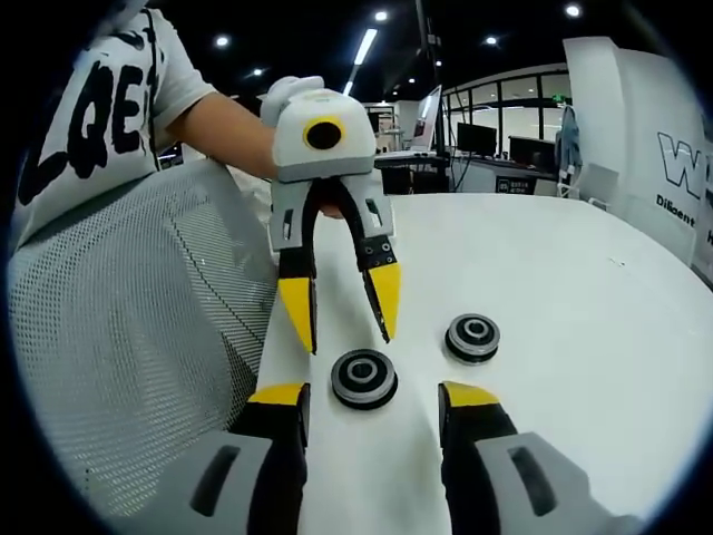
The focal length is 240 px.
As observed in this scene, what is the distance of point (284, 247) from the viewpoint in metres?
0.15

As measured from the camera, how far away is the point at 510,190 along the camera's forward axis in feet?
5.75

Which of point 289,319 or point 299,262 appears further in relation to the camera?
point 289,319

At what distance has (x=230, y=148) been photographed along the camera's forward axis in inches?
9.39

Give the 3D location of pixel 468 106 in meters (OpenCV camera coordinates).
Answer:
(1.896, -3.127, 3.305)

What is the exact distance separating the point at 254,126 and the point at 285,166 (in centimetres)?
16.6

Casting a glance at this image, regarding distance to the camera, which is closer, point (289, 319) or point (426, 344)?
point (426, 344)

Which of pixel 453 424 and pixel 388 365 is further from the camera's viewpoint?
pixel 388 365

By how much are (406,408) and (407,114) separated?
17.645ft

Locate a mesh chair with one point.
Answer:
(135, 336)

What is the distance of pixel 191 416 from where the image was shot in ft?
0.38

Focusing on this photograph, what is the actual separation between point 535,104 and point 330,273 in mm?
3818

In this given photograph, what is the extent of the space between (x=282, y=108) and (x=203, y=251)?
15.8cm

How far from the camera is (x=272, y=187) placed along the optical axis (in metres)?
0.17

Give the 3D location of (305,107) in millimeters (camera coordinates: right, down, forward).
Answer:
(-39, -105, 119)

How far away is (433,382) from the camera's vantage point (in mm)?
148

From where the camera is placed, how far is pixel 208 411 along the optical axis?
0.13 m

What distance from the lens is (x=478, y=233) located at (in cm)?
37.0
